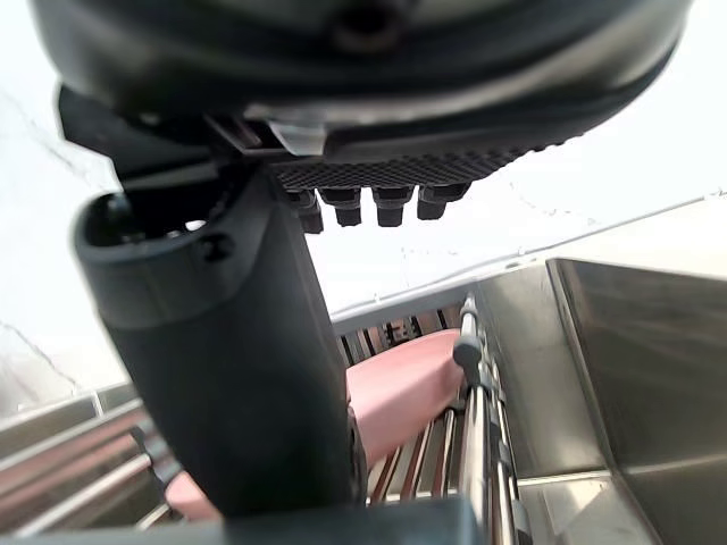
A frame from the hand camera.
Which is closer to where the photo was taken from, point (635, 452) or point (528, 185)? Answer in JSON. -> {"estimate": "point (635, 452)"}
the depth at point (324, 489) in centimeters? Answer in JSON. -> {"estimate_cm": 7.1}
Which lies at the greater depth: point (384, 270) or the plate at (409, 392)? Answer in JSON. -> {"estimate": "point (384, 270)"}
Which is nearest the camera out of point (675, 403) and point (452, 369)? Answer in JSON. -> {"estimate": "point (452, 369)"}
